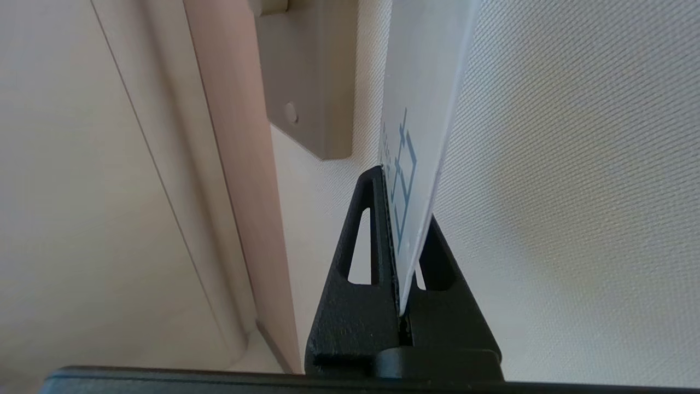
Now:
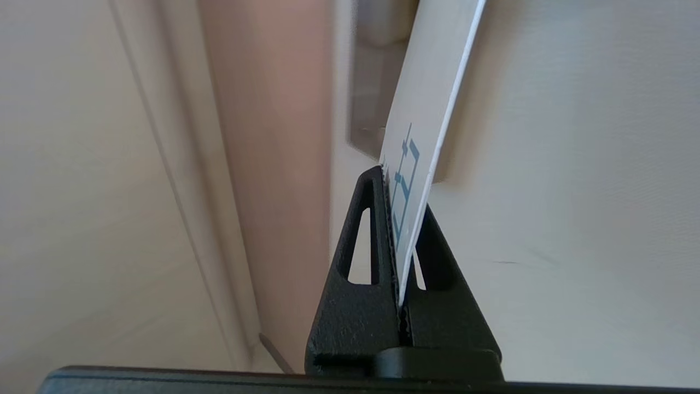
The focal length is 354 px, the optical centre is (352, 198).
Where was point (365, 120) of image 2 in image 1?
[275, 98]
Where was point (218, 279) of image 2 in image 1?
[208, 264]
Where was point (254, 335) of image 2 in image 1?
[250, 321]
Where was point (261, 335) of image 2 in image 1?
[258, 321]
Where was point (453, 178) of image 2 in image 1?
[355, 157]
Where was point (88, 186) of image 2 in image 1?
[74, 167]
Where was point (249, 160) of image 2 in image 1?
[231, 147]
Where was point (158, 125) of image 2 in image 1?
[141, 110]
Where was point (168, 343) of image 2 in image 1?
[159, 321]
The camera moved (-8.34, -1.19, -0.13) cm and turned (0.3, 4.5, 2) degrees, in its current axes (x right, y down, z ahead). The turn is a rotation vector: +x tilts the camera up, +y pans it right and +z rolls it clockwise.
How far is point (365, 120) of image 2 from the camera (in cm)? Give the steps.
Match in image 1: (275, 98)
Lens distortion: small
With the camera's turn undone = (275, 98) rotated by (-0.3, -4.5, -2) degrees = (242, 101)
Disparity in x = 242 − 365 = -123 px
Pixels from centre = 242 − 352 = -110 px
Depth = (focal length × move right − pixels from centre × move ahead) ÷ disparity = (354 × (-8.34) − (-110) × (-0.13)) ÷ (-123) = (-2952.36 − 14.3) ÷ (-123) = -2966.66 ÷ (-123) = 24.1 cm
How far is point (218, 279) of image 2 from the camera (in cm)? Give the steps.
Match in image 1: (208, 264)
Lens distortion: small
With the camera's turn undone = (208, 264) rotated by (-0.3, -4.5, -2) degrees = (177, 274)
Disparity in x = 177 − 218 = -41 px
Pixels from centre = 177 − 352 = -175 px
Depth = (focal length × move right − pixels from centre × move ahead) ÷ disparity = (354 × (-8.34) − (-175) × (-0.13)) ÷ (-41) = (-2952.36 − 22.75) ÷ (-41) = -2975.11 ÷ (-41) = 72.6 cm
